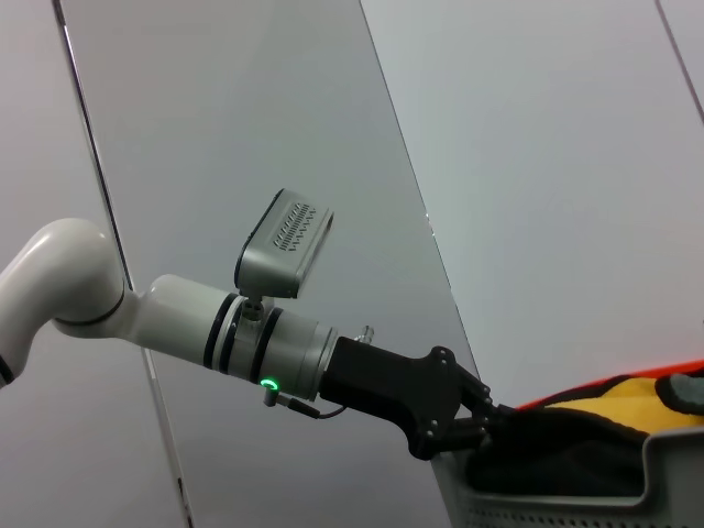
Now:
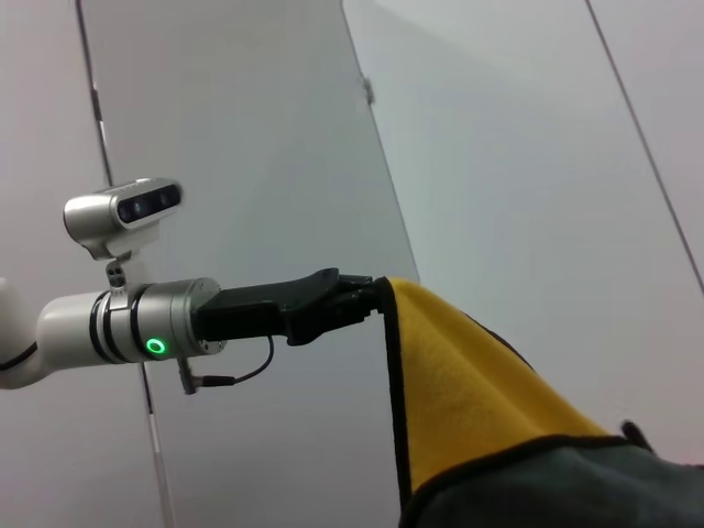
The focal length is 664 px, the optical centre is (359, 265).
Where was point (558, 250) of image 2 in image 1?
[561, 139]
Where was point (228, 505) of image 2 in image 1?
[226, 421]
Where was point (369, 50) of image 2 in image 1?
out of view
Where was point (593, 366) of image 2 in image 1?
[599, 262]
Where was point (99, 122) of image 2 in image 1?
[63, 27]
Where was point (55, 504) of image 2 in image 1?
[47, 429]
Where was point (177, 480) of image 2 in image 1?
[172, 399]
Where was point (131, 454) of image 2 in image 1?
[122, 376]
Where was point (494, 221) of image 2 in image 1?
[492, 114]
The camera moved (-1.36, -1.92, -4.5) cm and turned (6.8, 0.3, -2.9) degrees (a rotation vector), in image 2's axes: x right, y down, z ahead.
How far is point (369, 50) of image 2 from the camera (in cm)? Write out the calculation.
Match in image 1: out of view, so can't triangulate
Estimated depth: about 105.9 cm
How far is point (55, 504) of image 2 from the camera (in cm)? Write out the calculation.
Match in image 1: (47, 429)
Lens distortion: small
Corrected for the turn = (47, 429) rotated by (-6.8, -0.3, 2.9) degrees = (21, 499)
Shift in x = 21 - 55 = -34 px
Pixels from centre = 21 - 359 = -338 px
Depth = (focal length * move right - pixels from centre * move ahead) / shift = (664 * (-1.36) - (-338) * (-4.5)) / (-34) = (-903.04 - 1521) / (-34) = -2424.04 / (-34) = 71.3 cm
